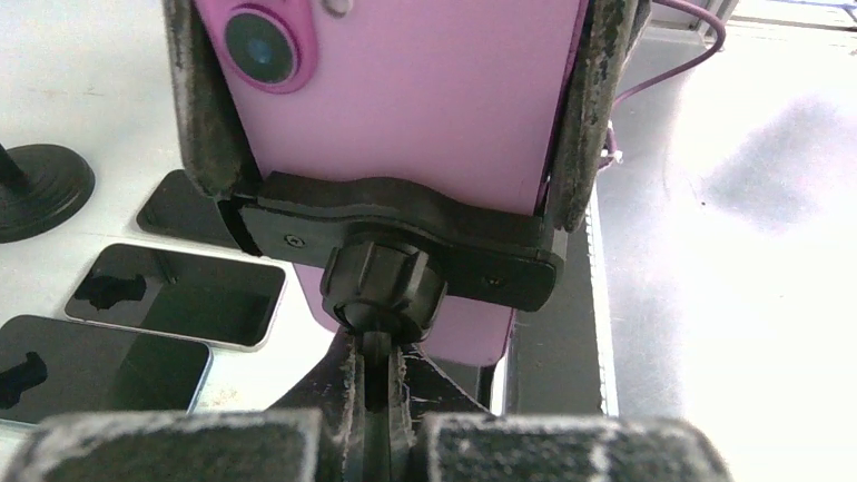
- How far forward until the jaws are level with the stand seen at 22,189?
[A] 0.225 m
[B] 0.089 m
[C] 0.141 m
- A
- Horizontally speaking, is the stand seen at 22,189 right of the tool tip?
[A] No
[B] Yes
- A
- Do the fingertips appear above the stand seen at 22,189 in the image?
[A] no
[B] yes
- A
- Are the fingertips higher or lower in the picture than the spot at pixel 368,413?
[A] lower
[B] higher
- B
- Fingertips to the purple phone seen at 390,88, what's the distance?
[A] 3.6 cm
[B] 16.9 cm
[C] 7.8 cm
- C
